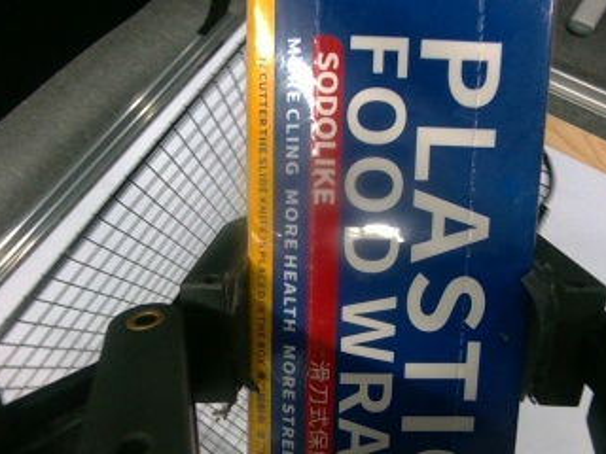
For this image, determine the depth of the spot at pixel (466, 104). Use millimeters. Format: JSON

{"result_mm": 67}

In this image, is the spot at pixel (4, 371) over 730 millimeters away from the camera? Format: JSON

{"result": false}

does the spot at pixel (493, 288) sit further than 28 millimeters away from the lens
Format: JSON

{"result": true}

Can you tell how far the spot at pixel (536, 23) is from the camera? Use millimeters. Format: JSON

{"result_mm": 65}

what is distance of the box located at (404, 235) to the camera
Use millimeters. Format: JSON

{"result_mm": 71}

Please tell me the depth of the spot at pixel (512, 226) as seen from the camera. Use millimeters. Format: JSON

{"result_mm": 68}

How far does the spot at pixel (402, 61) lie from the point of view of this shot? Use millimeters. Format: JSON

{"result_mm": 66}

